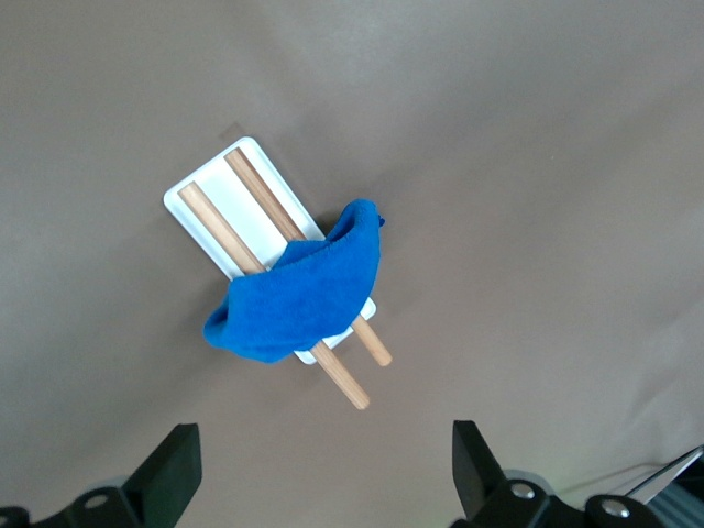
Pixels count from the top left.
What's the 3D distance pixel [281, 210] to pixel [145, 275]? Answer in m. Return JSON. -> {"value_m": 0.175}
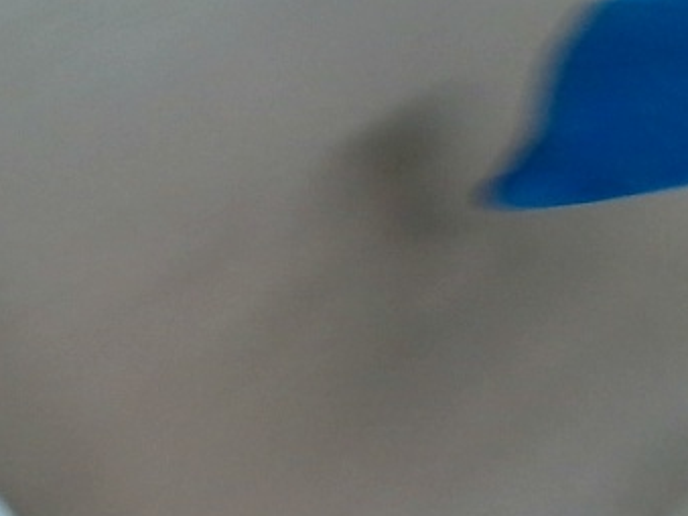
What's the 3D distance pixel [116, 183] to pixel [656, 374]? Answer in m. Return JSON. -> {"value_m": 0.468}
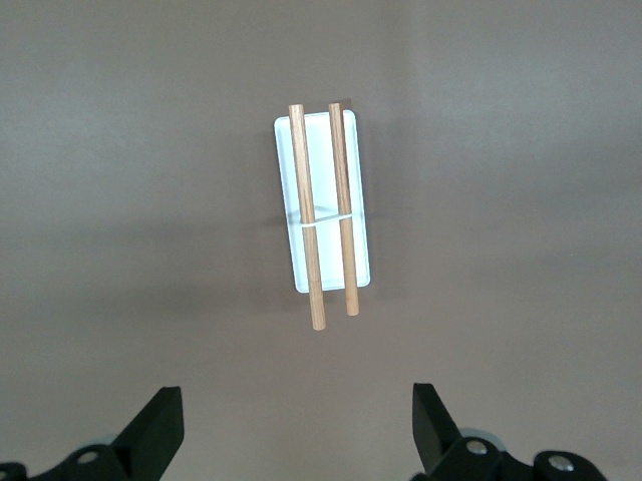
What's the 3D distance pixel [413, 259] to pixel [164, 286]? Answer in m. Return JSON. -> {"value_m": 0.356}
